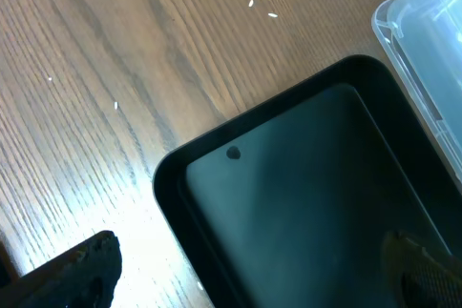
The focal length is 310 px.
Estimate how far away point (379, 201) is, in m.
0.25
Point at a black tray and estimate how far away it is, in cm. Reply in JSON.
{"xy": [283, 193], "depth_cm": 24.9}
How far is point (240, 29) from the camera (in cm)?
26.2
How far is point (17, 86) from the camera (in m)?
0.25
